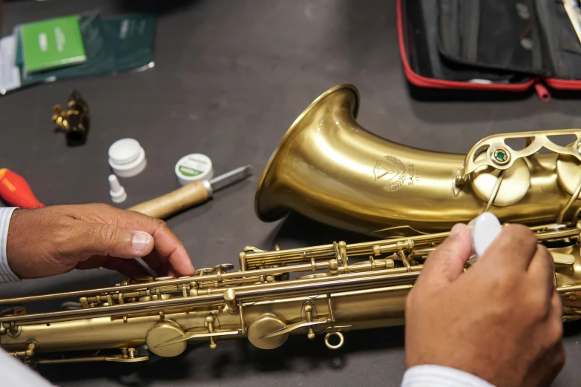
Q1. Tell me if the green notebook seen at x=52, y=44 is farther away than the white jar with green lid.
A1. yep

Q2. The small brass object seen at x=73, y=119 farther than the point at x=259, y=262 by? A rough figure will do.
A2. about 168 mm

Q3. dist the white jar with green lid seen at x=194, y=168 to the green notebook seen at x=52, y=44? A rough figure will do.
A3. about 288 mm

Q4. Find the depth of the point at x=452, y=139. A rough figure will do.
A4. about 809 mm

Q5. What's the distance to the point at x=16, y=225 from the camera position? A rough figure will do.
A5. about 680 mm

Q6. Depth to the point at x=308, y=163, please. A rough figure will do.
A6. about 687 mm

Q7. Using depth, how far is the point at x=16, y=225 from the small brass object seen at x=73, y=119? A rough figure will do.
A7. about 208 mm

